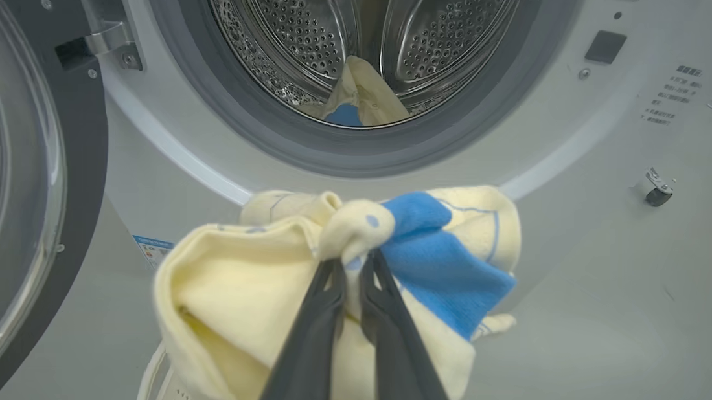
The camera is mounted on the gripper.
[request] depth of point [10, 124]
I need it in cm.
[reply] 18
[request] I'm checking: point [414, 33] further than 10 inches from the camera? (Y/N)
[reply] Y
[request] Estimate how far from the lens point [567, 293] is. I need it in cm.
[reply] 65
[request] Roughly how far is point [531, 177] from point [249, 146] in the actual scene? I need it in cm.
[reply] 30
